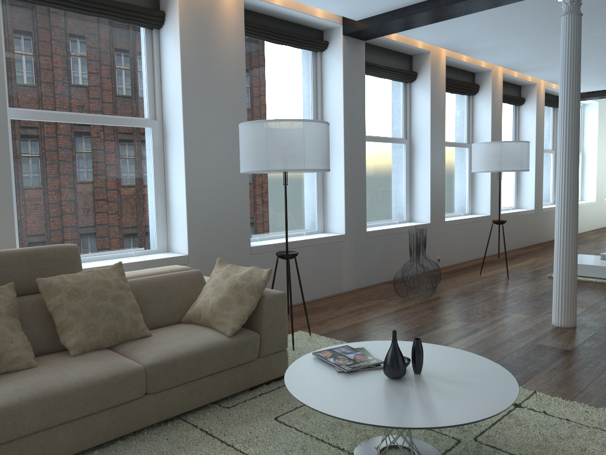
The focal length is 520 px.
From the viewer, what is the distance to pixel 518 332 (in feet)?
14.3

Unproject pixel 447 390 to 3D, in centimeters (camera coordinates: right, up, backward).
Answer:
(60, -68, -219)

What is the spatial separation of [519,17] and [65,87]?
15.1 ft

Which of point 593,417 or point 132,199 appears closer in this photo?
point 593,417

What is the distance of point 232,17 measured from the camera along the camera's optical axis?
187 inches

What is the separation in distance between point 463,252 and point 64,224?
584 cm

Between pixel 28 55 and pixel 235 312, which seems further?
pixel 28 55

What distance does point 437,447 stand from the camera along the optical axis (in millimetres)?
2492

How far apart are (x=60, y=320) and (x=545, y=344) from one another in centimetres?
342

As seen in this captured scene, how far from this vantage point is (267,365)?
326 cm

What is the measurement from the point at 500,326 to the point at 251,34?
363 centimetres

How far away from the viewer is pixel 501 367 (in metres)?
2.44

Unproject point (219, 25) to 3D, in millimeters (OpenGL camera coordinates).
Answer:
(-736, 1784, -4646)

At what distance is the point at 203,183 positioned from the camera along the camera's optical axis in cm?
461

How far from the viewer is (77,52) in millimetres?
4145

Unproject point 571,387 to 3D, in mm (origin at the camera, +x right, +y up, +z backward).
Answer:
(1648, -977, -3215)

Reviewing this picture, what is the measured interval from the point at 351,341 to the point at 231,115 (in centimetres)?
227

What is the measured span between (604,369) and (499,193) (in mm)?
3582

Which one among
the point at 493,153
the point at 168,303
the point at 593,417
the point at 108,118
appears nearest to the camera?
the point at 593,417

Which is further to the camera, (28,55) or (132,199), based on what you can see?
(132,199)

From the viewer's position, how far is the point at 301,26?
5753mm

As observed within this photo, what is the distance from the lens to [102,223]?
170 inches

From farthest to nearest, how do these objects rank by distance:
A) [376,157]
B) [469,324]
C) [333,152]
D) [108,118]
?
1. [376,157]
2. [333,152]
3. [469,324]
4. [108,118]
